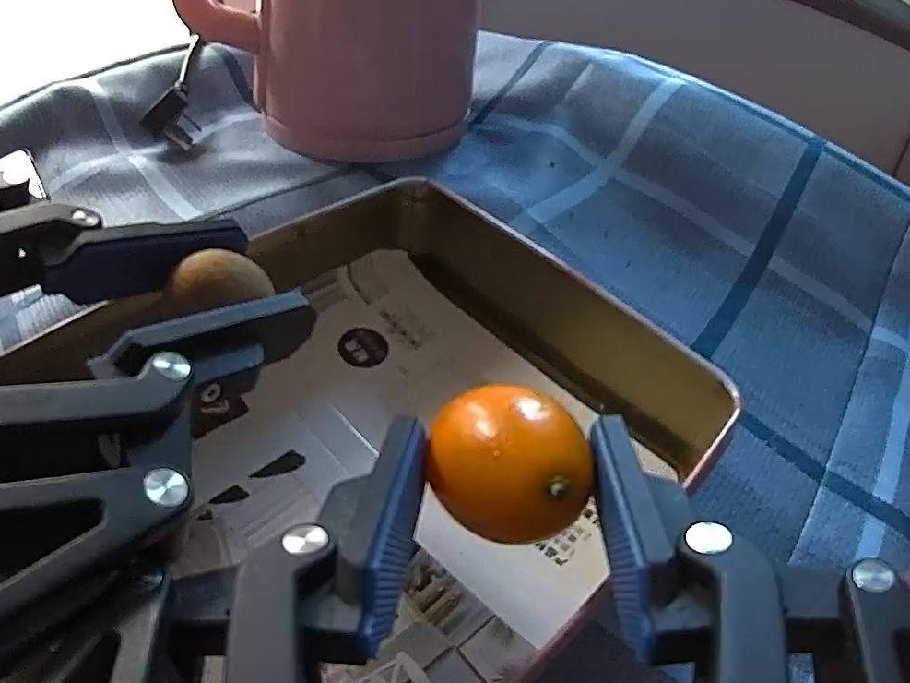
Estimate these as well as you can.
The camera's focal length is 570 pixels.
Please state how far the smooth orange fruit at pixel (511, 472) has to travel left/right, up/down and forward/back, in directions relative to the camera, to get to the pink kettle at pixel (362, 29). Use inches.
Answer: Left: 3.0 in / up: 6.7 in / forward: 6.7 in
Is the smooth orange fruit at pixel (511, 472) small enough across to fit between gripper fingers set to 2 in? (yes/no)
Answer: Yes
